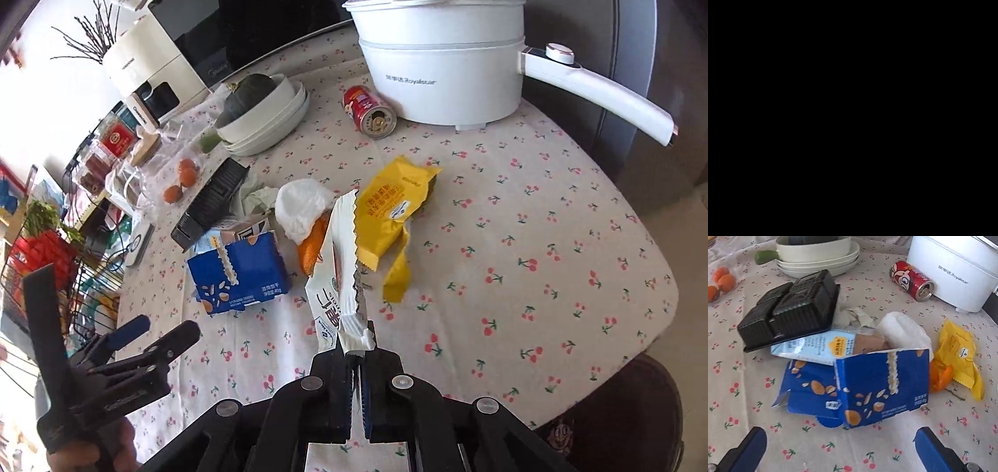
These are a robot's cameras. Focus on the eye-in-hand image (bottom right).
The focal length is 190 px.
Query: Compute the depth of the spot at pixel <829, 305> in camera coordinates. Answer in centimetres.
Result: roughly 19.5 centimetres
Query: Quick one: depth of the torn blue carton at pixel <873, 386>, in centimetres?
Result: roughly 14.5 centimetres
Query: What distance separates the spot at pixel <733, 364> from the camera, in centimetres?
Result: roughly 20.1 centimetres
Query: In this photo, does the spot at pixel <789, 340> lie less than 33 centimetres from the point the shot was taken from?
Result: yes
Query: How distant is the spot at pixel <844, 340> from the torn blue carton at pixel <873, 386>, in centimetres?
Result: roughly 5.4 centimetres
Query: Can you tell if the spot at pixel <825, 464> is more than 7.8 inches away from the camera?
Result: no
